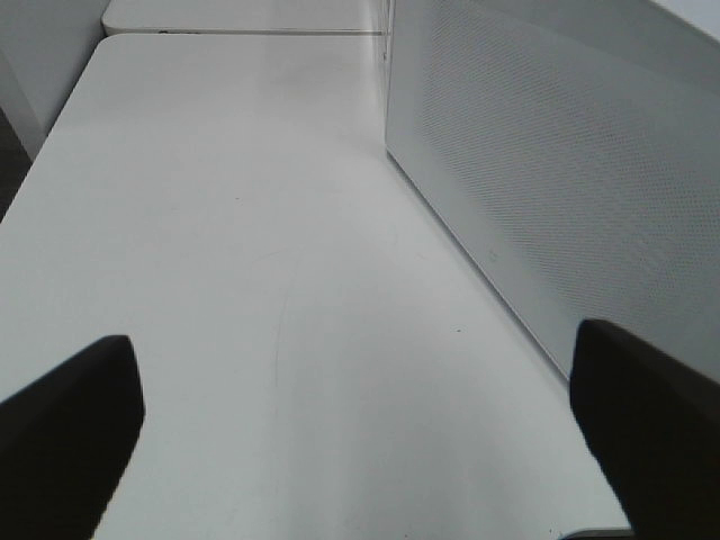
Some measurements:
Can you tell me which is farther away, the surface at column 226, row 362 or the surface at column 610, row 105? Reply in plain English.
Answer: Of the surface at column 226, row 362 and the surface at column 610, row 105, the more remote from the camera is the surface at column 226, row 362.
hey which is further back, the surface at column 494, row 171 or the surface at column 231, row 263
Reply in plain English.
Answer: Of the two, the surface at column 494, row 171 and the surface at column 231, row 263, the farther is the surface at column 231, row 263.
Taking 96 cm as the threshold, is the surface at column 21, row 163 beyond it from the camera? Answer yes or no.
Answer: no
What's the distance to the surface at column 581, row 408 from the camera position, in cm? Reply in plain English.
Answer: In camera coordinates, the surface at column 581, row 408 has a depth of 11.9 cm.
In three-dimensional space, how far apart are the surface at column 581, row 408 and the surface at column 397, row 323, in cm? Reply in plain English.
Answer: A straight line from the surface at column 581, row 408 to the surface at column 397, row 323 would be 30.5 cm long.
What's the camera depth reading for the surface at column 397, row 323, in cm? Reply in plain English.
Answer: Measured from the camera, the surface at column 397, row 323 is 42.3 cm away.
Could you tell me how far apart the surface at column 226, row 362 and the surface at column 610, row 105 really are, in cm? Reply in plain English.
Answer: Going straight from the surface at column 226, row 362 to the surface at column 610, row 105 covers 29.5 cm.
